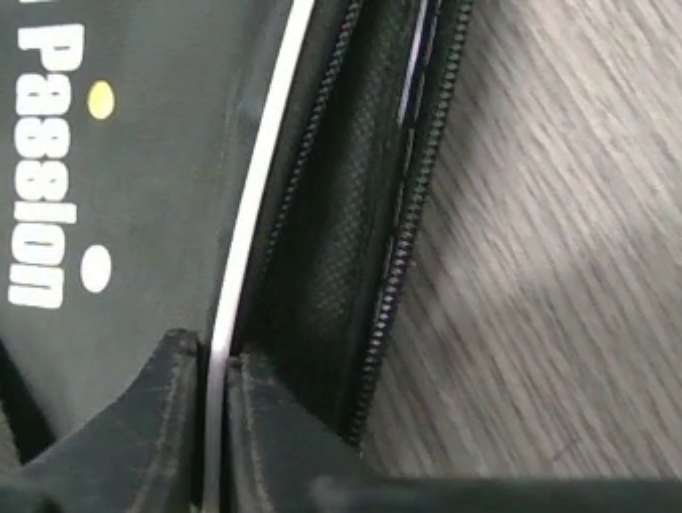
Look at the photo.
<question>Could you estimate how far point (x=3, y=13) is from the camera? Use cm. Just the number.</question>
<answer>18.7</answer>
<question>Which of the two, point (x=377, y=43) or point (x=389, y=403), is further from the camera?</question>
<answer>point (x=389, y=403)</answer>
<question>Give the 3D distance separating point (x=306, y=75) and point (x=3, y=13). Use cm. Just the number.</question>
<answer>10.3</answer>
